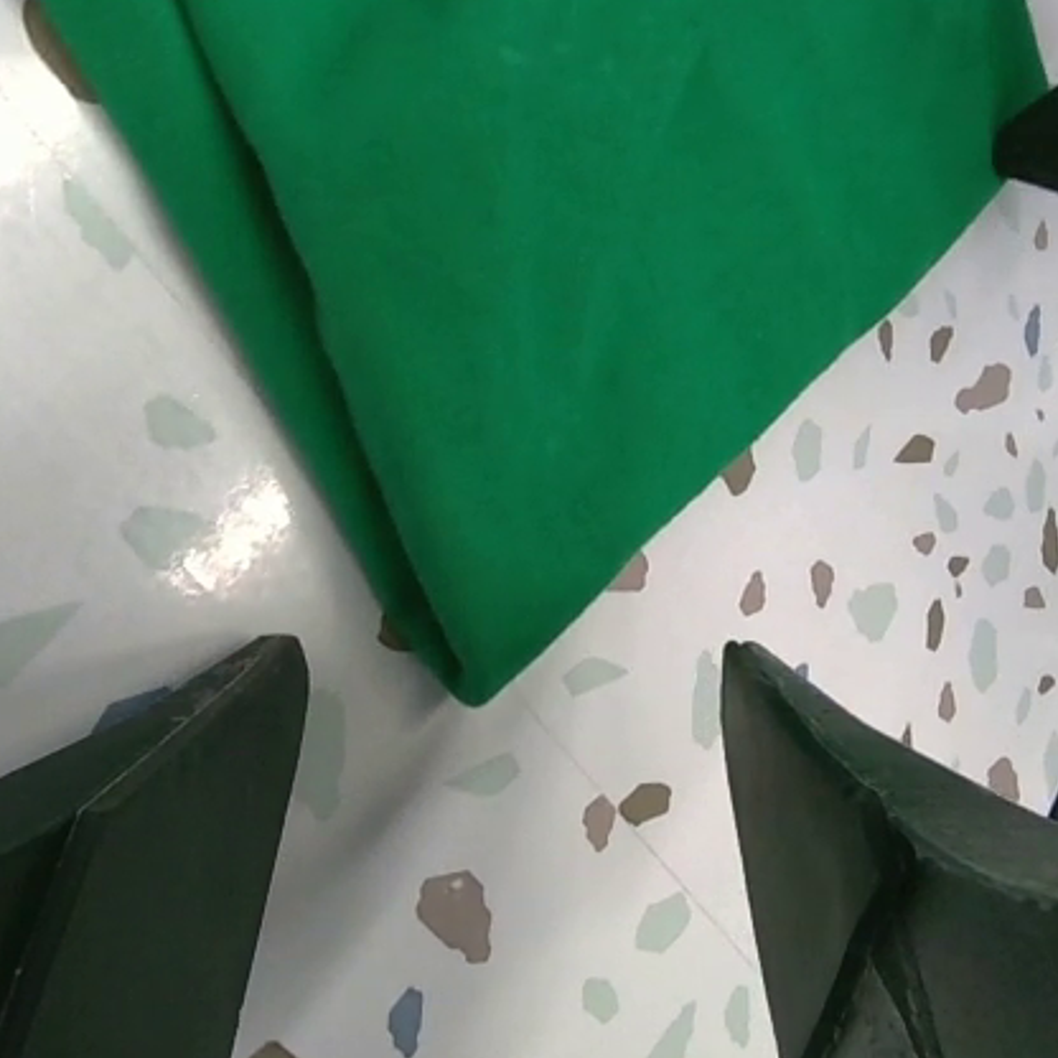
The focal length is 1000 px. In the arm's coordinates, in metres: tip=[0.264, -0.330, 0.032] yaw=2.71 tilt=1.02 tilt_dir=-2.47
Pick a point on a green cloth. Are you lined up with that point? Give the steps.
Green cloth: pixel (540, 174)
Going straight down, the gripper lands at: (455, 651)
Error right in the picture ≈ 0.014 m
Error up in the picture ≈ 0.080 m
Picture right, in the arm's axes = (cos(yaw), sin(yaw)) = (cos(2.71), sin(2.71)) = (-0.908, 0.418)
Picture up, in the arm's axes = (-sin(yaw), cos(yaw)) = (-0.418, -0.908)
Move = error right · picture right + error up · picture up = 0.014 · (-0.908, 0.418) + 0.080 · (-0.418, -0.908) = (-0.046, -0.067) m
Target = tip + move = (0.264, -0.330) + (-0.046, -0.067) = (0.218, -0.397) m
Length of the move = √((-0.046)² + (-0.067)²) = 0.081 m
Lined up (within 0.02 m)? 0.081 ≥ 0.02, so no
